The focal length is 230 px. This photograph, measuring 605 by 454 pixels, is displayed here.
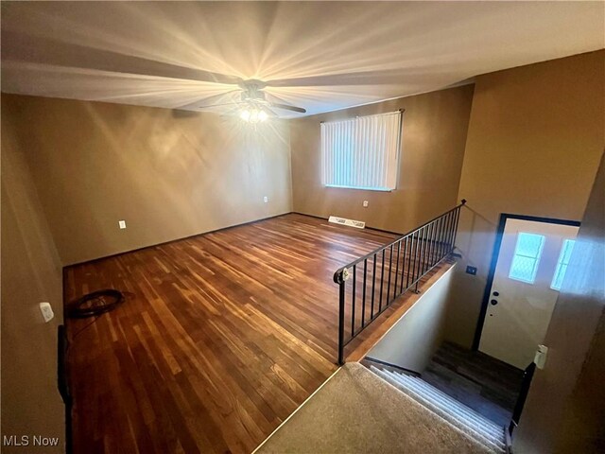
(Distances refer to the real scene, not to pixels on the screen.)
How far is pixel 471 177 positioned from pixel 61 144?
577 cm

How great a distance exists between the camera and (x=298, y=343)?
2.06 metres

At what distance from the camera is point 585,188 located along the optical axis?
2438 mm

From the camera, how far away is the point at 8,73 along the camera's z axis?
2.22 m

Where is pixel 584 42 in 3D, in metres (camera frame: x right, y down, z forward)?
(2.45, -1.61, 2.01)

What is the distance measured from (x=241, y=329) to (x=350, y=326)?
3.46ft

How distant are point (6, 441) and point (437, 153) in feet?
15.9

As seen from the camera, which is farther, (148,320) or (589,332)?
(148,320)

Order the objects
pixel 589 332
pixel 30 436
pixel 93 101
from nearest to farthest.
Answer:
pixel 589 332 < pixel 30 436 < pixel 93 101

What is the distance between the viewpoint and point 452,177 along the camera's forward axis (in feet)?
12.0

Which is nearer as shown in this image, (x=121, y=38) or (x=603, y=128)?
(x=121, y=38)

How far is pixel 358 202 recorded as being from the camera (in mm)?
5059

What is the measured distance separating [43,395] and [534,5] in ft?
12.2

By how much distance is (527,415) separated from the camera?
1.36 m

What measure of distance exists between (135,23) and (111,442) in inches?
103

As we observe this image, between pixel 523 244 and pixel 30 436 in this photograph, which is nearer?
pixel 30 436

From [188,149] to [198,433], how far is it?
4356 mm

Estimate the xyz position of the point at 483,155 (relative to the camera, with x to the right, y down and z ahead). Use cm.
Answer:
(237, -93, 303)

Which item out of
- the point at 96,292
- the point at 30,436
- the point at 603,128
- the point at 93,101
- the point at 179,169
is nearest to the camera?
the point at 30,436

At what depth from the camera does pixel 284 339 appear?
2.12m

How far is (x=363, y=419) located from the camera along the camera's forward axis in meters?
1.48

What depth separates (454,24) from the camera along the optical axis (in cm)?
162

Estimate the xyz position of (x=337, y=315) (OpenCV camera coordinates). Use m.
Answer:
(0.35, 0.91, 2.38)
